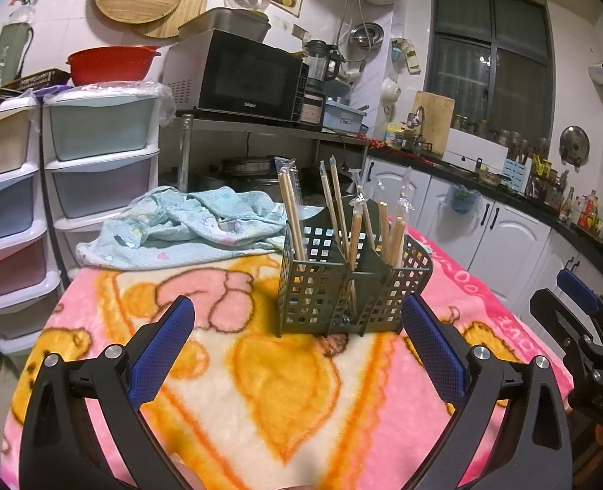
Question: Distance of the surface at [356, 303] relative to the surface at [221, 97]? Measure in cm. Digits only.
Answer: 67.5

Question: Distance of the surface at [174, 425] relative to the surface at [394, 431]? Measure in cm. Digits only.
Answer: 20.6

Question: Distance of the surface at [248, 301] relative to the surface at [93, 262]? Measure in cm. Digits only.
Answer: 25.7

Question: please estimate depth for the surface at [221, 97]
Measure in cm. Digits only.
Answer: 63.4

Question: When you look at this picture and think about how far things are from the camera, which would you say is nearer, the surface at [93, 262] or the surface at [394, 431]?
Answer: surface at [394, 431]

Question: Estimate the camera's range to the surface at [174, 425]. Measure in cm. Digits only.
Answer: 16.2

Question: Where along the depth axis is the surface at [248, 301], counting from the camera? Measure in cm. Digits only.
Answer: 33.9

